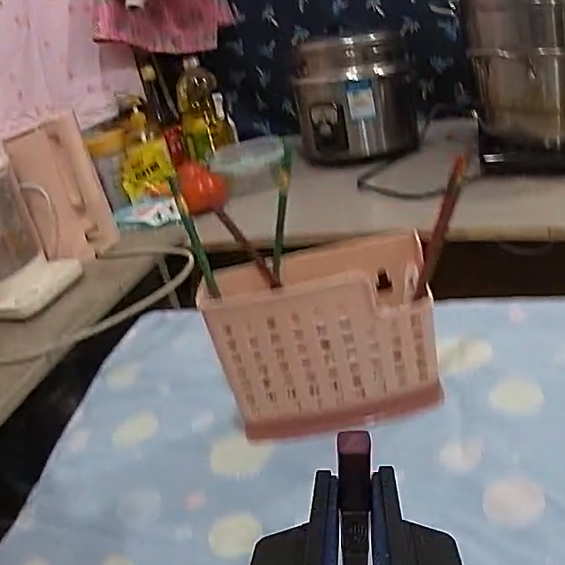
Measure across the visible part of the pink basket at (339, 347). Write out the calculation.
True size ≈ 18.1 cm
Edge pixels: (220, 363), (431, 314)
Apparent size = √((431 − 220)² + (363 − 314)²) = 217 px
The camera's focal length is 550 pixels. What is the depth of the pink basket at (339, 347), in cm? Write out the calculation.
Distance = focal length × true size / apparent size = 550 × 18.1 / 217 = 45.9 cm
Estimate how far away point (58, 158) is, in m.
0.71
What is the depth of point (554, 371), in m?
0.50
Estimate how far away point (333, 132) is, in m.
1.00
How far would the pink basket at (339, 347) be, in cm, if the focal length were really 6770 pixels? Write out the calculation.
Distance = focal length × true size / apparent size = 6770 × 18.1 / 217 = 564.7 cm
